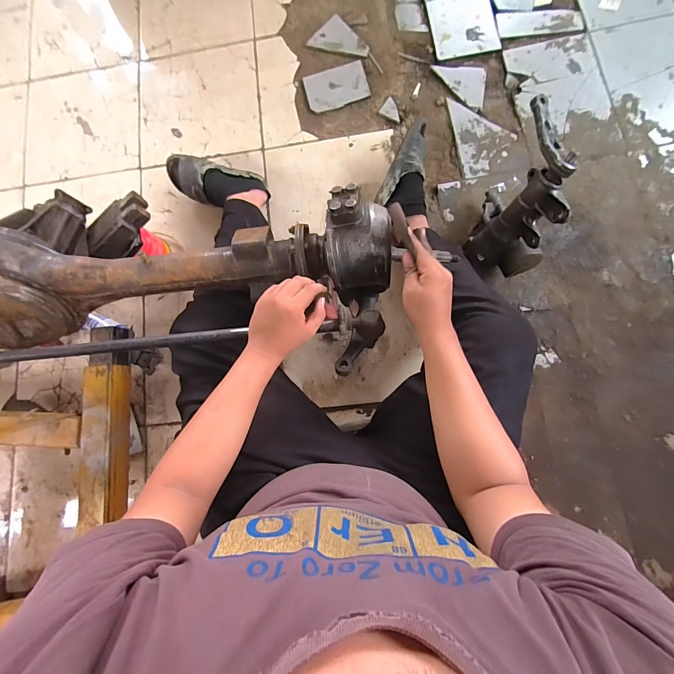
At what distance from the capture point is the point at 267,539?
0.290 meters

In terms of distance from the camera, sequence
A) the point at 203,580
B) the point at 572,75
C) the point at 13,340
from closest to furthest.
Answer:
the point at 203,580 < the point at 13,340 < the point at 572,75

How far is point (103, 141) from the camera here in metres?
1.023

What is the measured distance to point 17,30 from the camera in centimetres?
102.7

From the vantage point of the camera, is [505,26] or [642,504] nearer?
[642,504]

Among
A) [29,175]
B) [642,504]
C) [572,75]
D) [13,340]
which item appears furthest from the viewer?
[29,175]

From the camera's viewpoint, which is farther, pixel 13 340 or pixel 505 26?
pixel 505 26

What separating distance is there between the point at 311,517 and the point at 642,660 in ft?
0.811

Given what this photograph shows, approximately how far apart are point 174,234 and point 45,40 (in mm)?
765

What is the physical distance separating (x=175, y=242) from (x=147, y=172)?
9.61 inches

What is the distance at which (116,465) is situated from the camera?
2.531ft

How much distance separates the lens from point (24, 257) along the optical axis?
605 mm

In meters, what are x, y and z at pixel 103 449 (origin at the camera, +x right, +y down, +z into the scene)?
(-0.533, 0.256, 0.752)

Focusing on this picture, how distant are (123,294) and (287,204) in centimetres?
52.7

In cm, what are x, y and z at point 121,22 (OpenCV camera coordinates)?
(-68.8, -100.4, 105.2)

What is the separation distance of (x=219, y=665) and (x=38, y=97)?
5.109 ft

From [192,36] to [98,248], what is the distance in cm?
77.2

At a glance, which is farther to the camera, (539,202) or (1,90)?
(1,90)

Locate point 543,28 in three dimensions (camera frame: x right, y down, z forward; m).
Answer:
(0.565, -0.846, 0.903)

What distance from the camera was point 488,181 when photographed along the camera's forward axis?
895 mm

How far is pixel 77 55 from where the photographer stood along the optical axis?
105.5 cm

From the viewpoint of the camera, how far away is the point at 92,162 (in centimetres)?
102.8

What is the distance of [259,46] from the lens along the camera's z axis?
1.002 m
